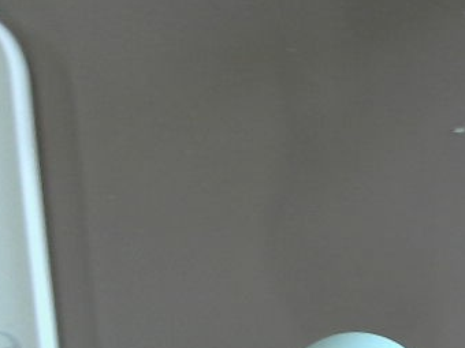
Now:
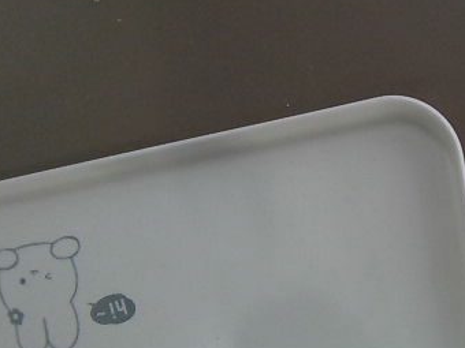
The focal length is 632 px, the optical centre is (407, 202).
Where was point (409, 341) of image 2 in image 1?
out of view
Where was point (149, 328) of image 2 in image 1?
out of view
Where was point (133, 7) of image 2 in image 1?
out of view
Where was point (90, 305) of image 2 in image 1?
out of view
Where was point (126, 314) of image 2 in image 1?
out of view
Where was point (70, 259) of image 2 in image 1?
out of view
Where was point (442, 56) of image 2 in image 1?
out of view
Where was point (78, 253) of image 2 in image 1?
out of view
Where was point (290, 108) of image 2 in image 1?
out of view
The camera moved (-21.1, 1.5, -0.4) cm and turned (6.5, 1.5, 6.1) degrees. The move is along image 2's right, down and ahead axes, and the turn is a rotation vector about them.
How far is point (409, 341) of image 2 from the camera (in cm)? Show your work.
In image 1: out of view, so can't triangulate
Estimated depth ≈ 30.5 cm
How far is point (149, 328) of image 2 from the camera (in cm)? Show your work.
In image 1: out of view, so can't triangulate
Estimated depth ≈ 33.7 cm
